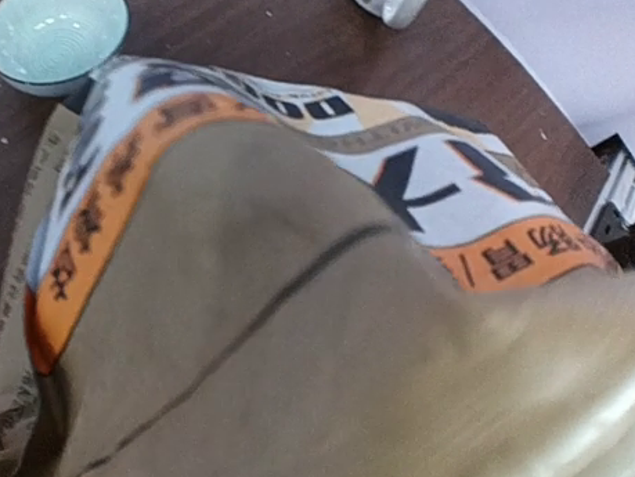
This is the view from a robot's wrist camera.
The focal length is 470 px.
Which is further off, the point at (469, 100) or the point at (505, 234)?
The point at (469, 100).

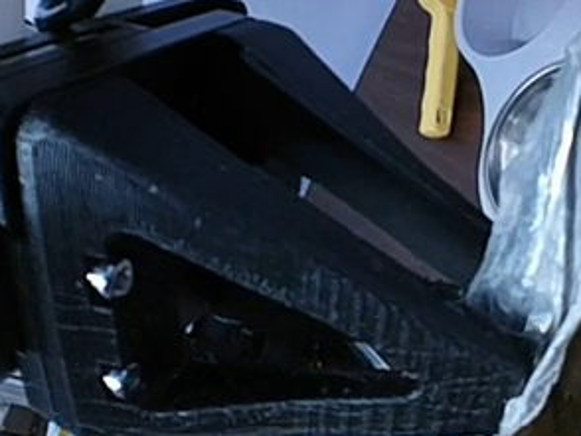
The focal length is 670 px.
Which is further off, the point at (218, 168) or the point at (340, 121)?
The point at (340, 121).

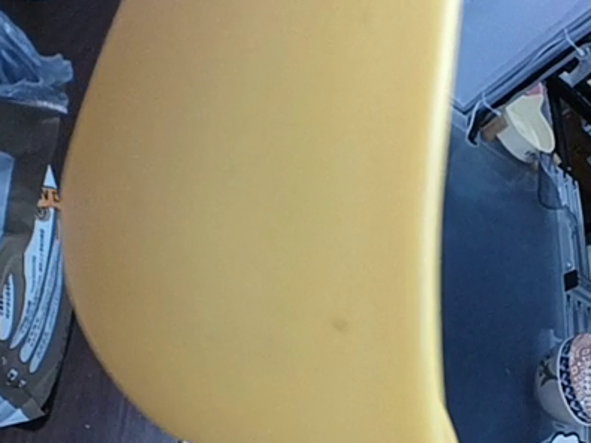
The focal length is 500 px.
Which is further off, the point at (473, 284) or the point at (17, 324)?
The point at (473, 284).

